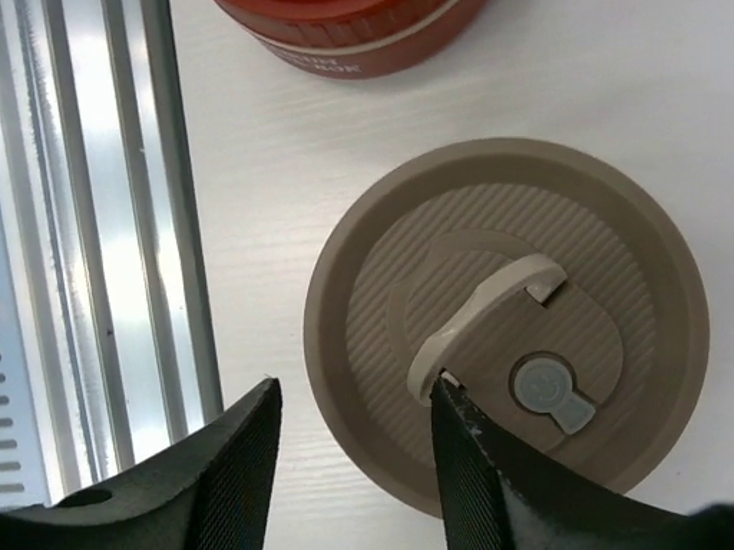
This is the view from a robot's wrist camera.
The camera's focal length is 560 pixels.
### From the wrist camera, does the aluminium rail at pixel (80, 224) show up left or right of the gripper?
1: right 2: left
2

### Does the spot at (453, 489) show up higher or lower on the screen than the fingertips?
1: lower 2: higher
1

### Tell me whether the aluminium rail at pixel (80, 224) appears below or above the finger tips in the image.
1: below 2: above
2

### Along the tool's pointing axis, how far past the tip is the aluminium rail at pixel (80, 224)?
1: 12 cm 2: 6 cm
1

